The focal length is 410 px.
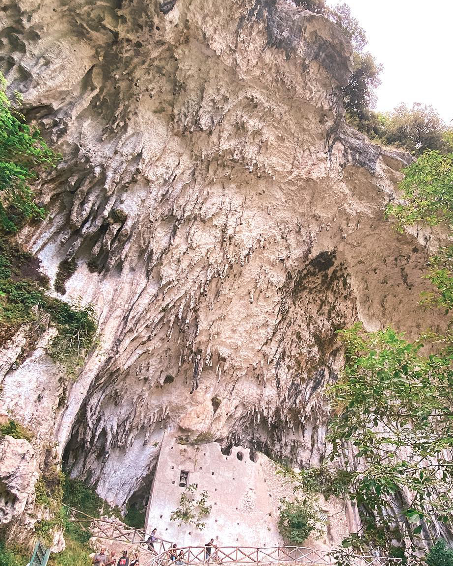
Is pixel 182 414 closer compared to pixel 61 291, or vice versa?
pixel 61 291

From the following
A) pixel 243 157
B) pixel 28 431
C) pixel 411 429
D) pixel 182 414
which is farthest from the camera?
pixel 182 414

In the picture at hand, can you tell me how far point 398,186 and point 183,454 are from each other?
12732 millimetres

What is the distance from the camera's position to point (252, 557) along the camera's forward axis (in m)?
14.4

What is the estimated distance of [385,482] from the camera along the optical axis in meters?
4.94

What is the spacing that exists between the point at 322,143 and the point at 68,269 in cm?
947

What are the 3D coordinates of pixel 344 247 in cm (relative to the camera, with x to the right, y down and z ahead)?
(498, -149, 1681)

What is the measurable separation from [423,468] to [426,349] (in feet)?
54.0

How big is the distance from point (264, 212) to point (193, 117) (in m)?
4.01

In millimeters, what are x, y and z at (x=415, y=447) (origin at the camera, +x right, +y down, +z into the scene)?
(2420, 2089, 5078)

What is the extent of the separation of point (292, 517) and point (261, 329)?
24.1ft

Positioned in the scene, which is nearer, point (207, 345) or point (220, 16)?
point (220, 16)

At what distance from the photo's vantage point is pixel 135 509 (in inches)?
619

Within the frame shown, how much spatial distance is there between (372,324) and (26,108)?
50.7ft

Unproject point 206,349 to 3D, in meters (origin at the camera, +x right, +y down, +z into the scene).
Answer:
(-0.65, 2.47, 15.77)

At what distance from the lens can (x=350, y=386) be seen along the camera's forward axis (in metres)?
6.75

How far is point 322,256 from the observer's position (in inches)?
655

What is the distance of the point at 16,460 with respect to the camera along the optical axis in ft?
26.5

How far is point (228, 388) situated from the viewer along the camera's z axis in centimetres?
1694

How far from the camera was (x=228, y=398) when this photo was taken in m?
17.0

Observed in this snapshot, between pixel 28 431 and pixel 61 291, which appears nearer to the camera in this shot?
pixel 28 431

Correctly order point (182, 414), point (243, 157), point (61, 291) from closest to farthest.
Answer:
point (61, 291)
point (243, 157)
point (182, 414)

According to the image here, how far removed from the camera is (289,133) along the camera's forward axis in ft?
46.4
